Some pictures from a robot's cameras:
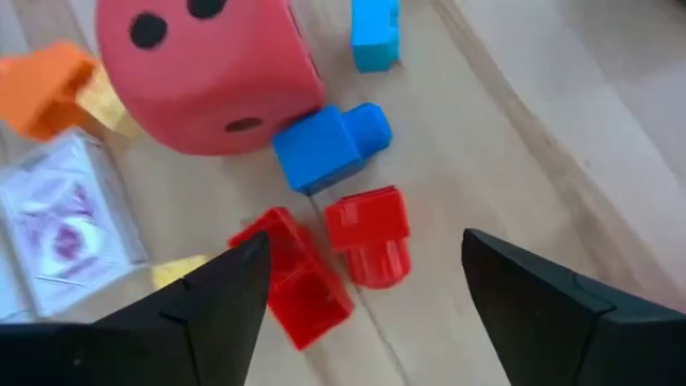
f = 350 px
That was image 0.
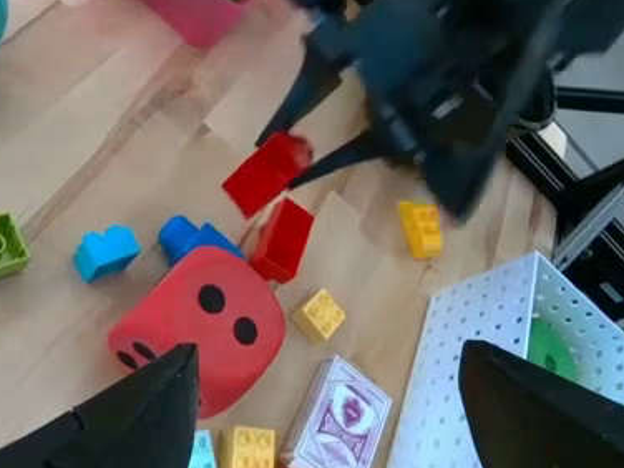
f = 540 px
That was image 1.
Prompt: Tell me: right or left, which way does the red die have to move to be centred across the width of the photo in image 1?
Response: Right.

